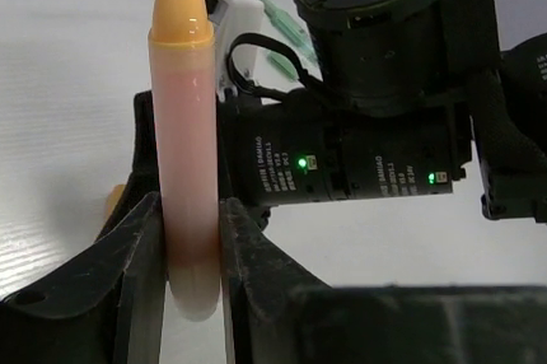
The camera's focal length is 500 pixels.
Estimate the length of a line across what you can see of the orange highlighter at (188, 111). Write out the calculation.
Real size: about 1.4 cm
Edges: (154, 112), (215, 111)
Size in pixels = sqrt((215 - 154)^2 + (112 - 111)^2) = 61 px
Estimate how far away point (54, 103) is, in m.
0.376
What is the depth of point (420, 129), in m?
0.219
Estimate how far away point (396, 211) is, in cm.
50.9
